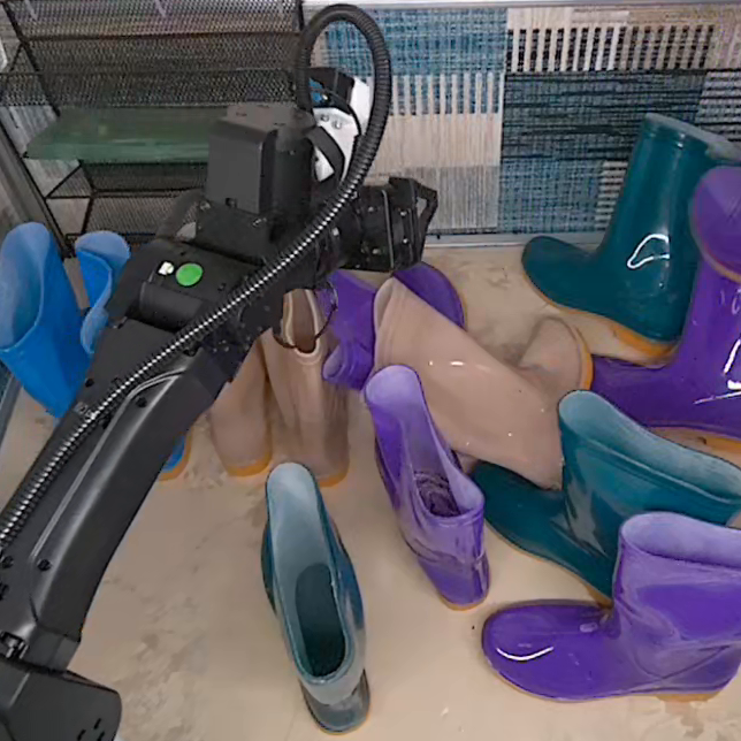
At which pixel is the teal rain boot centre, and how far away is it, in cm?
(618, 466), 71.2 cm
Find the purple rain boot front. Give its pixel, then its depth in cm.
(730, 574), 63.7 cm
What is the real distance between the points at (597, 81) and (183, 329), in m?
0.768
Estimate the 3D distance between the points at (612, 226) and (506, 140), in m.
0.198
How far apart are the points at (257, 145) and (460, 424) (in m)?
0.428
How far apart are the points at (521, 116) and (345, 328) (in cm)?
43.3
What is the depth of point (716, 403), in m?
0.982
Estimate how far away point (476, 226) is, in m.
1.261
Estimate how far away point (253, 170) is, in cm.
51.7
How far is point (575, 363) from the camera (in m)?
1.000
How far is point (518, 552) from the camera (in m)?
0.928
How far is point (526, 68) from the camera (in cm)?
106.9
